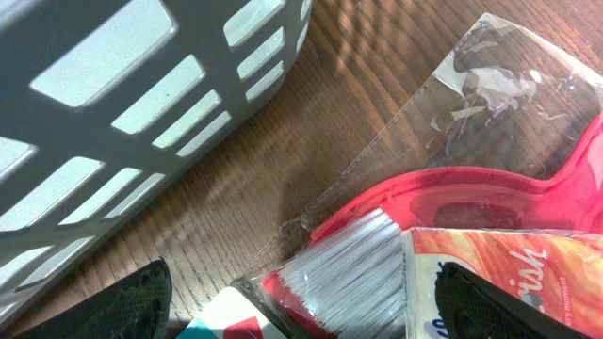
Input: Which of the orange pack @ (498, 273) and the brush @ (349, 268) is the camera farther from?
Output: The brush is more distant.
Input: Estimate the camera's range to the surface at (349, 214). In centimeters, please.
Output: Approximately 16.1 centimeters.
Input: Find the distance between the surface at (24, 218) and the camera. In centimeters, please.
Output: 7.6 centimeters or so.
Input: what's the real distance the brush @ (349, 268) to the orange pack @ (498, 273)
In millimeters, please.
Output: Close to 67 millimeters.
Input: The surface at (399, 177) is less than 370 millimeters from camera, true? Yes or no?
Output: Yes
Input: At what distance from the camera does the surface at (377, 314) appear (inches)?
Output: Looks like 6.0 inches.
